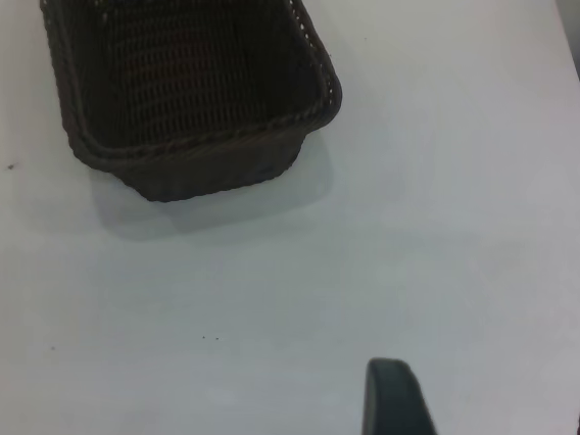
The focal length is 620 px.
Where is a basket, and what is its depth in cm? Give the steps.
Pixel: (203, 173)
Endpoints: (59, 100), (341, 100)
Apparent size = 341 - 59 = 282 px
Physical size: about 19.9 cm
Distance from the camera = focal length * physical size / apparent size = 620 * 19.9 / 282 = 43.8 cm
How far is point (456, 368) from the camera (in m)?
0.449
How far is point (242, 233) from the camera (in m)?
0.505
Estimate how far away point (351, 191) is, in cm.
53.0
